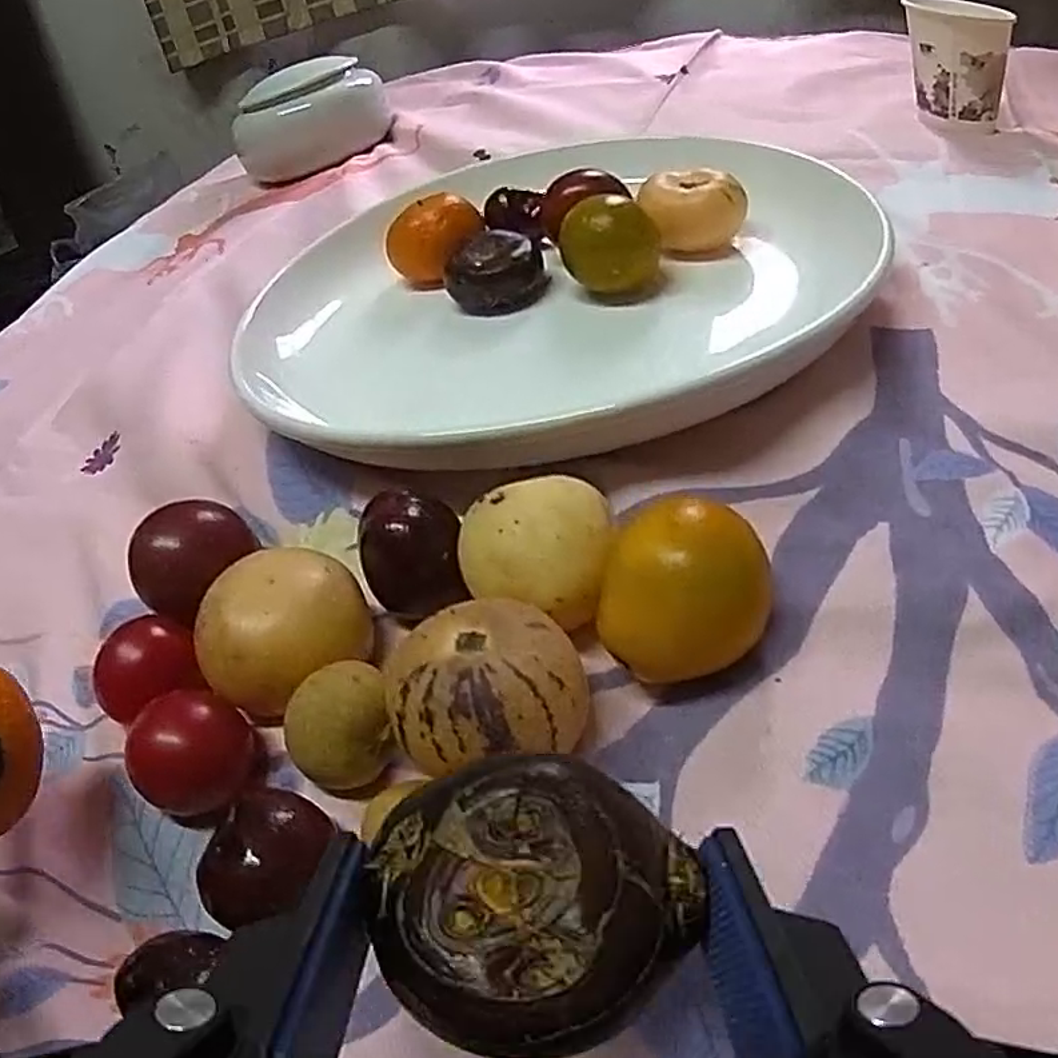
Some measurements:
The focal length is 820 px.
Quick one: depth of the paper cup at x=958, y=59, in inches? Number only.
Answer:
13.5
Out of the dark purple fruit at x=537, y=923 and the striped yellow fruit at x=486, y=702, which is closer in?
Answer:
dark purple fruit
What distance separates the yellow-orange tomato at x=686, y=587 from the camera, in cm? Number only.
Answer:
16.8
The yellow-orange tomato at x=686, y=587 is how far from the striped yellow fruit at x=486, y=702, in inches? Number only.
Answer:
1.9
